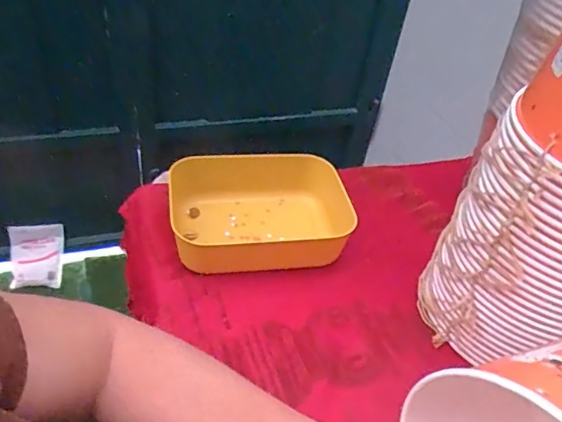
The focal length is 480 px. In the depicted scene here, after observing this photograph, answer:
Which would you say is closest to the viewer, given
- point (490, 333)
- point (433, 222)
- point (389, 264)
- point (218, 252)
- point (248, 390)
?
point (248, 390)

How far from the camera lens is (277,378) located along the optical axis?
428mm

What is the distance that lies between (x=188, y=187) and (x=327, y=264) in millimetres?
187

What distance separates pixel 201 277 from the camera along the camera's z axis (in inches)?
19.46

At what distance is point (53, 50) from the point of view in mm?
359

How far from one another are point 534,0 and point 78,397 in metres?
0.55

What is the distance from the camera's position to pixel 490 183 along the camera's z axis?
0.39 m

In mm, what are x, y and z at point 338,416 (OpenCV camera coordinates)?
(48, 172, 409)

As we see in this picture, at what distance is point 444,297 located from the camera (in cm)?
46.4

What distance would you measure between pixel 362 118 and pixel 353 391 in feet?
1.12

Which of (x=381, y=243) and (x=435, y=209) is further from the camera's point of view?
(x=435, y=209)

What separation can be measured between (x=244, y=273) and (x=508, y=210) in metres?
0.25

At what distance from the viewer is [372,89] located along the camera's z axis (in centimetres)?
57.2

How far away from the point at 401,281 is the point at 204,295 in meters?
0.21

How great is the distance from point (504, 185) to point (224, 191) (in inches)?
12.43

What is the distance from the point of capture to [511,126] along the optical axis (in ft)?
1.21

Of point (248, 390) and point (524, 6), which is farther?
point (524, 6)

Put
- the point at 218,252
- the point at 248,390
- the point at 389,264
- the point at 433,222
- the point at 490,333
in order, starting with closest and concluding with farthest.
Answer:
the point at 248,390 → the point at 490,333 → the point at 218,252 → the point at 389,264 → the point at 433,222

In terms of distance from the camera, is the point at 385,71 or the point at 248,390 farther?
the point at 385,71

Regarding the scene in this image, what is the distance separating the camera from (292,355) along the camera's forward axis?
1.455ft

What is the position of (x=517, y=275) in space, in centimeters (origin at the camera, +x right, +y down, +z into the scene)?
(18.2, 5.0, 38.2)

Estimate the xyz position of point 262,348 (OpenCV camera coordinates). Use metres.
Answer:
(-0.017, 0.127, 0.444)

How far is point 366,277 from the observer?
520 millimetres
